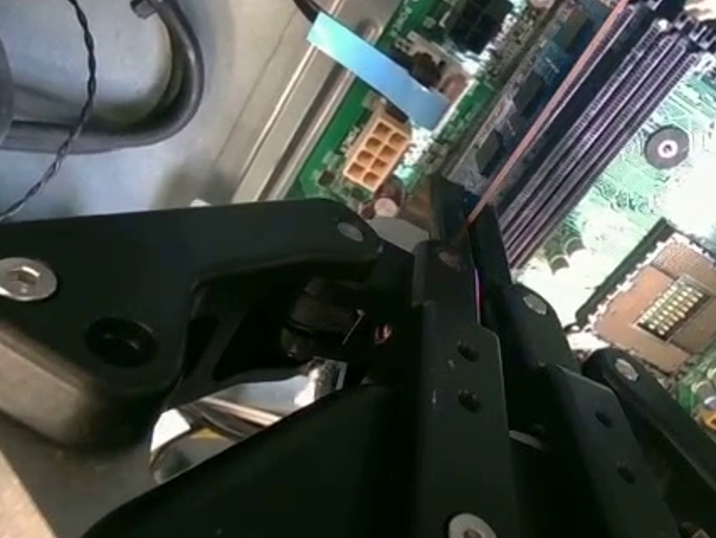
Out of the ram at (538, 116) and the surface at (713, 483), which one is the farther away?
ram at (538, 116)

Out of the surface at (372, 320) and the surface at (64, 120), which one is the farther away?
surface at (64, 120)

